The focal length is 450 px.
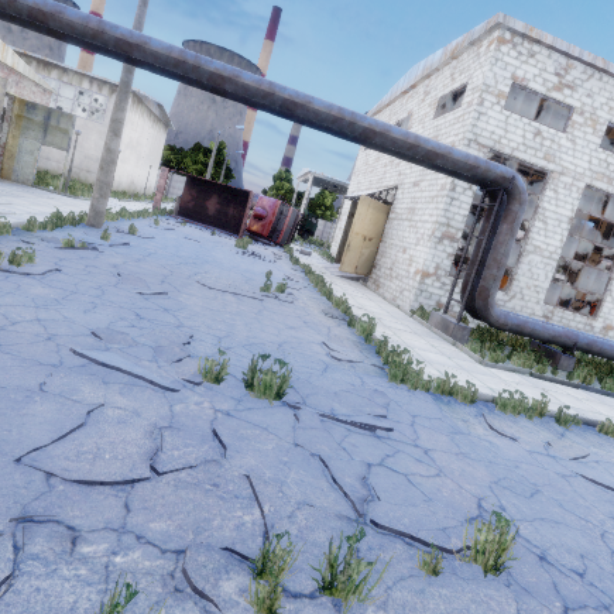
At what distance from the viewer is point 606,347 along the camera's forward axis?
14.2 meters

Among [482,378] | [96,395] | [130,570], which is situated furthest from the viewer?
[482,378]

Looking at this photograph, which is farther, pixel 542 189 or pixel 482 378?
pixel 542 189

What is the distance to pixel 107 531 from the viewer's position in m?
2.89

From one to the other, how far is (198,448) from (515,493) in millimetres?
3428

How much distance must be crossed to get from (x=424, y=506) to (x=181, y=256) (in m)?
12.5

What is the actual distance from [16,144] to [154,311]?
19.5 meters

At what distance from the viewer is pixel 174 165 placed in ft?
225

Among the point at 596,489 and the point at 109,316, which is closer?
the point at 596,489

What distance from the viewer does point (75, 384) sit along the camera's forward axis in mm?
4510

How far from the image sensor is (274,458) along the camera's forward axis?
4159mm

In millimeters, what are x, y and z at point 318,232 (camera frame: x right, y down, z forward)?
(2141, -13317, 79438)

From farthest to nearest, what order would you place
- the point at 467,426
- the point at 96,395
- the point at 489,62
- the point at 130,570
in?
the point at 489,62 → the point at 467,426 → the point at 96,395 → the point at 130,570

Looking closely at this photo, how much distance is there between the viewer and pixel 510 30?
15.9 meters

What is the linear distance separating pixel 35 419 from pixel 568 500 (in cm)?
545

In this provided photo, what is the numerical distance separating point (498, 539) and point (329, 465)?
5.10ft

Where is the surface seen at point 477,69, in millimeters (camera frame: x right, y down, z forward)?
(6665, -9242, 16968)

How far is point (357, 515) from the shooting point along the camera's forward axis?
12.2 ft

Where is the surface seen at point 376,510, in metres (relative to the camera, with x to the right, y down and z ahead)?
(0.59, 1.69, 3.81)

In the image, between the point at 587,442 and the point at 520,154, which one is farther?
the point at 520,154

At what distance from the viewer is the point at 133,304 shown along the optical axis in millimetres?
7917

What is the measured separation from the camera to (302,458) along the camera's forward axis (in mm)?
4367

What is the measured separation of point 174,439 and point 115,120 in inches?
555
